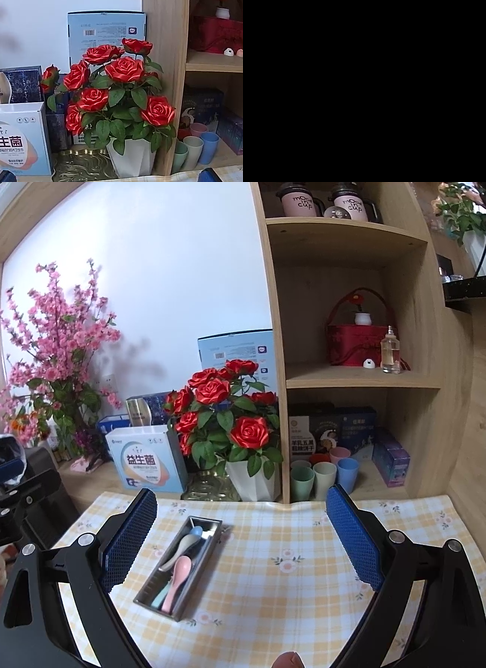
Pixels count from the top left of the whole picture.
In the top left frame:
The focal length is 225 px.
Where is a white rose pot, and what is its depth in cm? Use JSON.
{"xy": [132, 161], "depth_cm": 61.9}
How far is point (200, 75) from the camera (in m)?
0.90
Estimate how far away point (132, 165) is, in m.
0.63
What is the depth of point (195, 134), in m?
0.76
